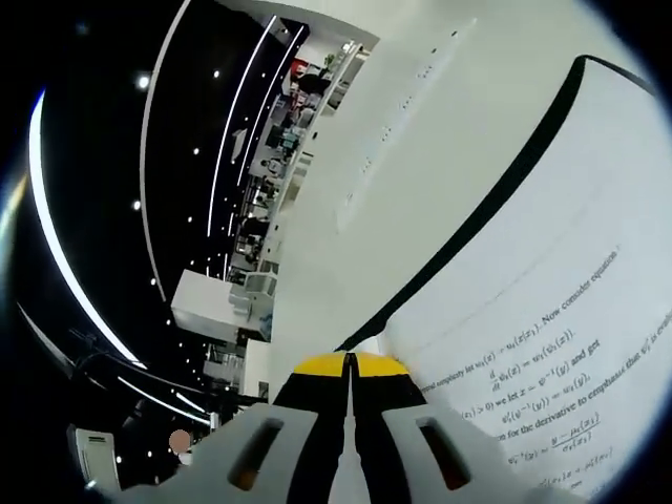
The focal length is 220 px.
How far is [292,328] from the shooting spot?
0.357 meters

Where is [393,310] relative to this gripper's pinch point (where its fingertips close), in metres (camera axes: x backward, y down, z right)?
(-0.003, -0.030, 0.025)

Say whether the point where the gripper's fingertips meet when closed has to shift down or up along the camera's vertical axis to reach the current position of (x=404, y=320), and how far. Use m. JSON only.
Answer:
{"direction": "up", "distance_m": 0.030}

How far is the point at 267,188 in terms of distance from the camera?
4.999 m

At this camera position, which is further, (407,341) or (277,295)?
(277,295)

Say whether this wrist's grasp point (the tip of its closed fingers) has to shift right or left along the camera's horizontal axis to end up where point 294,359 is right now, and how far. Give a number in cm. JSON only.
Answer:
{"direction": "left", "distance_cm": 7.9}

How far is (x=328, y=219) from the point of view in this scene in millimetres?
320

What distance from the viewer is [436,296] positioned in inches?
3.51

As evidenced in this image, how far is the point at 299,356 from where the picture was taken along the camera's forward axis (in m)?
0.281

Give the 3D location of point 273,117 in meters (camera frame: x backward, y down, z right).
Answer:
(-3.926, -3.016, -1.540)

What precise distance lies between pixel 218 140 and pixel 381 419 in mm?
5319

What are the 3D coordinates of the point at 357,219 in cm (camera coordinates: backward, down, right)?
(-21.9, -3.7, 1.3)

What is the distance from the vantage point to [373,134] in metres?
0.245

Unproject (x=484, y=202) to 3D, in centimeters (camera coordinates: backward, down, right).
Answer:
(-8.4, -2.5, 6.3)

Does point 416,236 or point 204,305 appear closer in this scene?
point 416,236

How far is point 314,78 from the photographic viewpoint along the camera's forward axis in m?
3.045

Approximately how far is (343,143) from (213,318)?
418.5 cm

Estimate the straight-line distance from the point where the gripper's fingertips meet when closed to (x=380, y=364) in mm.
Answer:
36

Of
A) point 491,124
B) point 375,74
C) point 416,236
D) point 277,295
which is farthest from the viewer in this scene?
point 277,295

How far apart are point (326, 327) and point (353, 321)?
2.34 inches

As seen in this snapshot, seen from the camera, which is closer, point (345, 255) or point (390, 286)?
point (390, 286)

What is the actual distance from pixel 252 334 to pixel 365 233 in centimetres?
435.7

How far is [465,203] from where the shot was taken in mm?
96

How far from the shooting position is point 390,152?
7.45 inches

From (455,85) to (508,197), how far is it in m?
0.113

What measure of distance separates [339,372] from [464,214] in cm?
9.2

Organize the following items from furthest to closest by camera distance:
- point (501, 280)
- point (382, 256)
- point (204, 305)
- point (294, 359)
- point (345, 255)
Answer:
point (204, 305) → point (294, 359) → point (345, 255) → point (382, 256) → point (501, 280)
